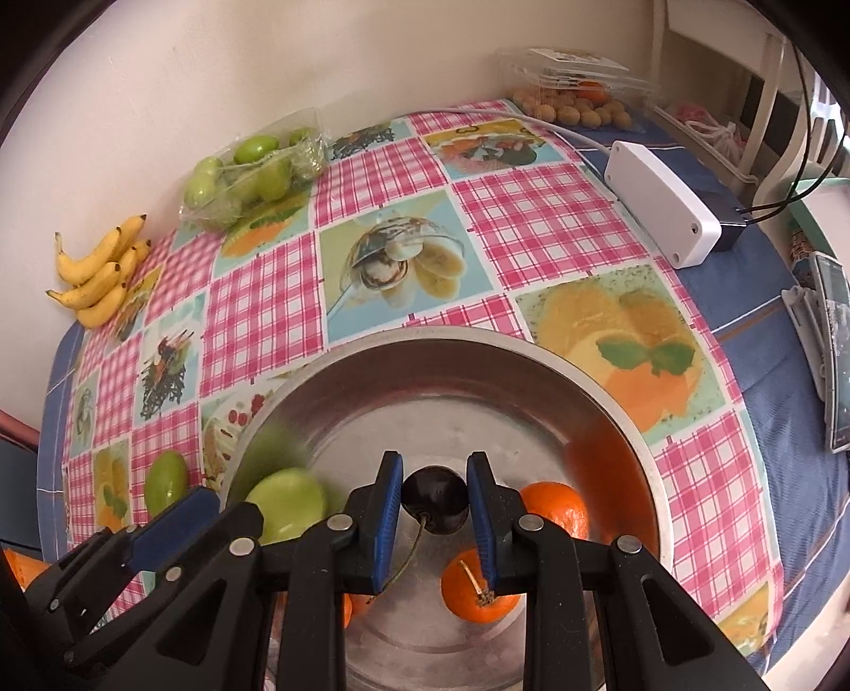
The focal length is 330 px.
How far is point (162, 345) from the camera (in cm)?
25.4
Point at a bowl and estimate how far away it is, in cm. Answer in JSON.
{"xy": [584, 378], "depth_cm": 14.0}
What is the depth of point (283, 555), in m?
0.070
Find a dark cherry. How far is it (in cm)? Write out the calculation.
Location: (433, 497)
Endpoints: (416, 520), (460, 476)
Span in the image = √((460 − 416)² + (520 − 476)²) = 62 px
Real span ≈ 2.4 cm
Distance = focal length × real span / span in the image = 330 × 2.4 / 62 = 12.8 cm
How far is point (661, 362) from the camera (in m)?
0.166
